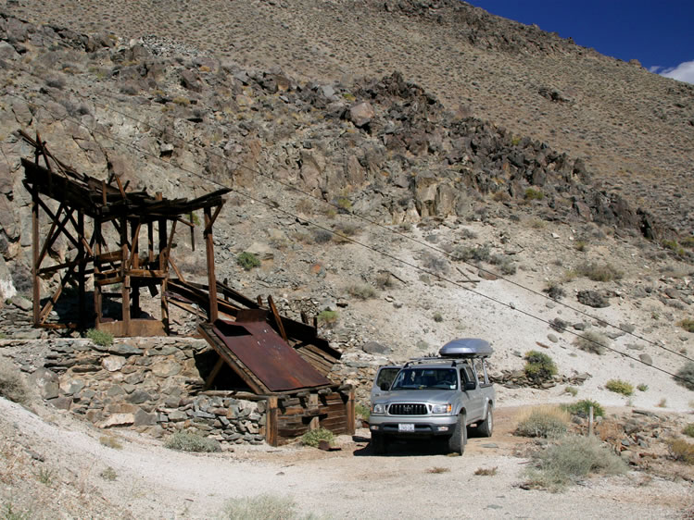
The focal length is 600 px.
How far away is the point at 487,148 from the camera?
40.9 meters

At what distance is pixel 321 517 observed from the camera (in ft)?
23.3

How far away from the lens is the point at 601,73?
75.2m

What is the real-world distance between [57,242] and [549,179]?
3091 cm

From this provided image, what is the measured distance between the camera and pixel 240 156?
3182cm

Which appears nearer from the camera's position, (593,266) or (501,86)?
(593,266)

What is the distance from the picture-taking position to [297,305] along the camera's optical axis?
77.9 feet

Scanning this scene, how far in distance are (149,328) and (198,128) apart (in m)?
18.8

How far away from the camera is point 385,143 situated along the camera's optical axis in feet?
123

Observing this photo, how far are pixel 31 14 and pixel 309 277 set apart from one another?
39.3 metres

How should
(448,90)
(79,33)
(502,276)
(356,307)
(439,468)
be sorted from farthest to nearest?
(448,90), (79,33), (502,276), (356,307), (439,468)

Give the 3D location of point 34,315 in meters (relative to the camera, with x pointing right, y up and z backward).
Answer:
(-8.31, -1.49, -15.98)

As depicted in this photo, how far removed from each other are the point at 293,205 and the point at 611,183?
2939 cm

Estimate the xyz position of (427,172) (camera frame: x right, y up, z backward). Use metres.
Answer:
(4.75, 5.16, -35.38)

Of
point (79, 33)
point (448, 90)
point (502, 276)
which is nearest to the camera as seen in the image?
point (502, 276)

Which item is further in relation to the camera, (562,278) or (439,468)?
(562,278)

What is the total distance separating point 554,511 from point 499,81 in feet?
210

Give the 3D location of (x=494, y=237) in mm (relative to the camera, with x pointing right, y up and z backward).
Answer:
(7941, 1224, -32381)

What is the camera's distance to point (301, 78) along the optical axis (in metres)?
50.4

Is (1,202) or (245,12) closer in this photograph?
(1,202)

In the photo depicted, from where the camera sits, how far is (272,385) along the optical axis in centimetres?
1279

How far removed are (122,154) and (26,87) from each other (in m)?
5.48

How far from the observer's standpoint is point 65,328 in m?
16.4
